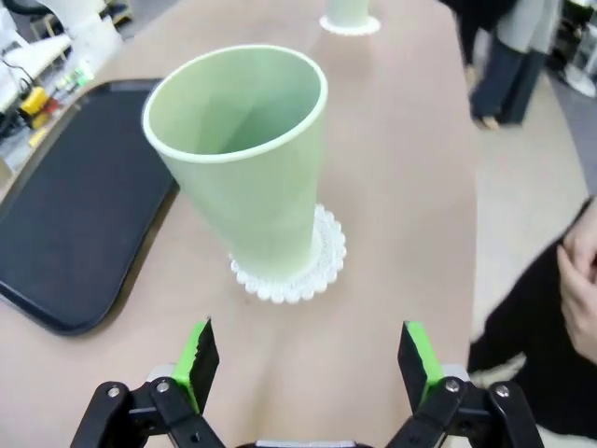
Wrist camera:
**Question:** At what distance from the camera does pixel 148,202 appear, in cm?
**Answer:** around 31.0 cm

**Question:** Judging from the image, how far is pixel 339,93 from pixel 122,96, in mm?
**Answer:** around 303 mm

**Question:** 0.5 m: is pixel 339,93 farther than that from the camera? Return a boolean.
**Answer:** false

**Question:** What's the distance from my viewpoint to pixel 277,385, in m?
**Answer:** around 0.229 m

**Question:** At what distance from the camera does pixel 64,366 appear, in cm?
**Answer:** around 23.6 cm

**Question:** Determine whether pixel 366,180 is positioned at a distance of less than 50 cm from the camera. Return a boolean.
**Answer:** true

